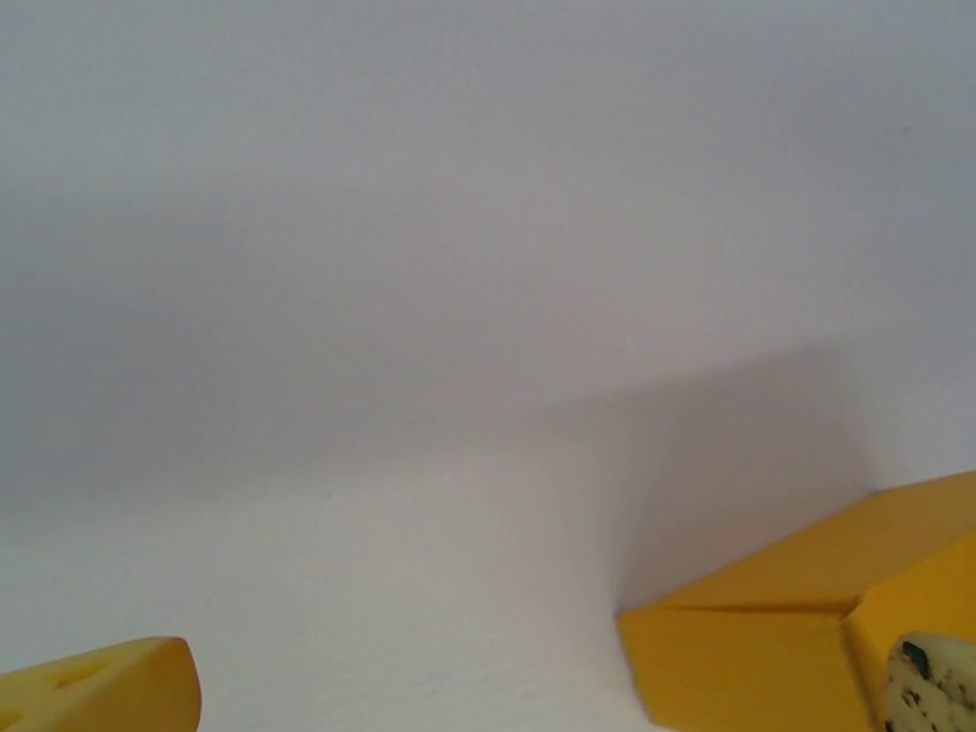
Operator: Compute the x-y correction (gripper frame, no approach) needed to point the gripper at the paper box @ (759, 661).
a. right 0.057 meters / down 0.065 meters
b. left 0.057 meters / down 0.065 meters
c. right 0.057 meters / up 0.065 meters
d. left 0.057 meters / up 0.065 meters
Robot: a. right 0.057 meters / down 0.065 meters
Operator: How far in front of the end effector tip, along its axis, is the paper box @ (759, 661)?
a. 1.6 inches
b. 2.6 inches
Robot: b. 2.6 inches
